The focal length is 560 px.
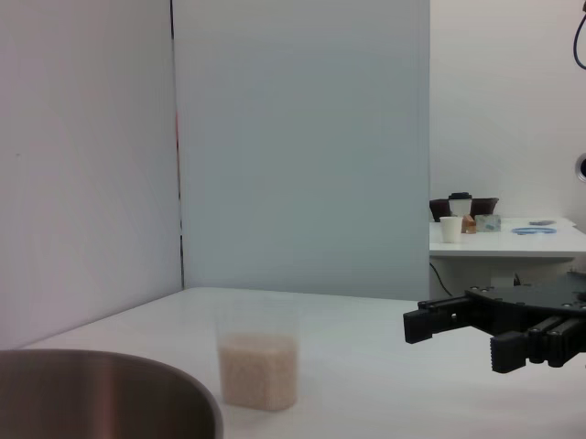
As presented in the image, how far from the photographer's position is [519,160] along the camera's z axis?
2.102m

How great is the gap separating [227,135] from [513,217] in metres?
1.573

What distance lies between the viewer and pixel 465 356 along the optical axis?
53.5 cm

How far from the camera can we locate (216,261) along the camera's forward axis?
0.900m

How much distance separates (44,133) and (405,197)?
1.603 ft

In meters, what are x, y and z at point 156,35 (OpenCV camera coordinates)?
(-0.192, -0.275, 0.825)

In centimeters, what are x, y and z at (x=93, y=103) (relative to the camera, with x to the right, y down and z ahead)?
(-24.1, -14.8, 70.3)

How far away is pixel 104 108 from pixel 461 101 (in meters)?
1.701

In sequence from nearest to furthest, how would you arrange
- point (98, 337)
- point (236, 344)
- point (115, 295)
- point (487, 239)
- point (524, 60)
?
point (236, 344)
point (98, 337)
point (115, 295)
point (487, 239)
point (524, 60)

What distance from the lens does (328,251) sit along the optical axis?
2.804 feet

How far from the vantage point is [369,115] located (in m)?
0.820

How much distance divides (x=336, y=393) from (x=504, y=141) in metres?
1.882

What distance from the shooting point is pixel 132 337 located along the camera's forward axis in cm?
63.8

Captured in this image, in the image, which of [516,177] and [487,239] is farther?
[516,177]

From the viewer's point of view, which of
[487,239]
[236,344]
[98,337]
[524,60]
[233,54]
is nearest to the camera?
[236,344]

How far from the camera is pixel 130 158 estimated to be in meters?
0.772

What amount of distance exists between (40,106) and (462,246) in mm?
1211

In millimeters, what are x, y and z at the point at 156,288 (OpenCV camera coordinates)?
(-195, 100, 834)

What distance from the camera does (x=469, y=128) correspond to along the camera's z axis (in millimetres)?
2135

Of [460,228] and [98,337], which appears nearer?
[98,337]

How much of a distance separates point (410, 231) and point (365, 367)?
352 mm

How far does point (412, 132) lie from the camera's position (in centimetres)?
80.9
